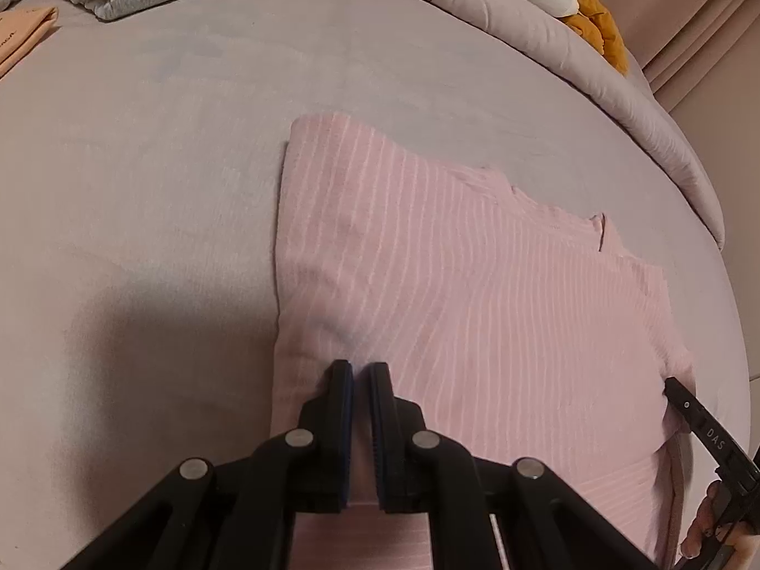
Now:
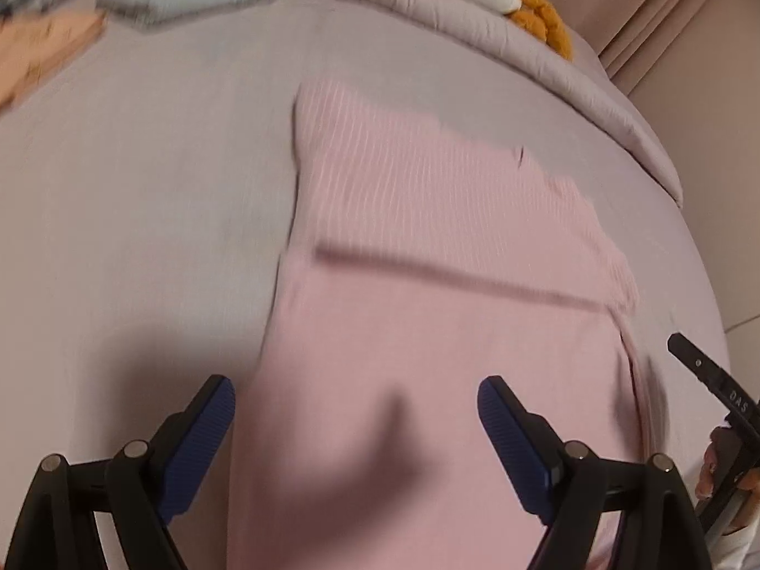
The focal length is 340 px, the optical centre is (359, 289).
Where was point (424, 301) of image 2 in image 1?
hidden
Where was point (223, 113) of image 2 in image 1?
[162, 178]
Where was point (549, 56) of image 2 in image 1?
[612, 73]
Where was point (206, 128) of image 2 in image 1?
[131, 214]
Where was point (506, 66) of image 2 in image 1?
[564, 81]
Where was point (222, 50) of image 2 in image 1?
[188, 53]
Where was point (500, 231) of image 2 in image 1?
[583, 379]
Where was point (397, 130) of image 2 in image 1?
[454, 204]
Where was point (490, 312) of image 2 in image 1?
hidden
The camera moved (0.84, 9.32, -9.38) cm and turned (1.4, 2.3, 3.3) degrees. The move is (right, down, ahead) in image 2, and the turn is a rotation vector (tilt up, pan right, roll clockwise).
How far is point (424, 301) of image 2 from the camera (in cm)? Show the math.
Match in image 1: hidden, so can't triangulate
Estimated depth ~ 19.9 cm
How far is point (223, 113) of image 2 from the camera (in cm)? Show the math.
Match in image 1: (162, 178)
Lens distortion: too large to triangulate
Estimated depth ~ 21.9 cm
